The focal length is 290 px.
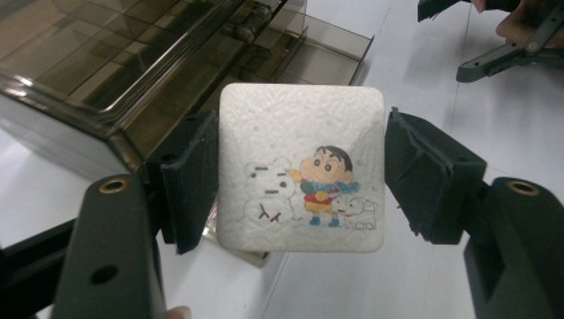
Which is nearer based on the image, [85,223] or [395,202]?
[85,223]

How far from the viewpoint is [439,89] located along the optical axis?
29.0cm

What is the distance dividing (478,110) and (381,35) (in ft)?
0.435

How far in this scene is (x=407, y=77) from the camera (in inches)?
11.64

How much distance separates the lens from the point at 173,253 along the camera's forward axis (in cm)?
19.1

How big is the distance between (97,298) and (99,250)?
0.035ft

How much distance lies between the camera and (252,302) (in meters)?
0.179

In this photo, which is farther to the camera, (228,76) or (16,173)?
(16,173)

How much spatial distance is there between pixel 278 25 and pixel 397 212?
18.2 cm

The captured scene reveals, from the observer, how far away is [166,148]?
74 mm

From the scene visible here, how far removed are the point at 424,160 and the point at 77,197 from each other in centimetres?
23.0

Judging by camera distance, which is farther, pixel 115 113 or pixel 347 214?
pixel 115 113

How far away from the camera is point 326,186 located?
90 mm

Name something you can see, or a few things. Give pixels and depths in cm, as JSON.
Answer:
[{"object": "white square pack", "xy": [302, 168], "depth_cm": 9.0}]

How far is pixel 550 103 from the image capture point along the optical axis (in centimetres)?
29.0

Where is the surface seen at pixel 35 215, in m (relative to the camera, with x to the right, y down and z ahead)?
(-0.172, 0.039, 0.199)

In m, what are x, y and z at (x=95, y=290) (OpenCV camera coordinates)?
(-0.029, 0.020, 0.044)

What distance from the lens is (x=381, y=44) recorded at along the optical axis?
0.320 meters
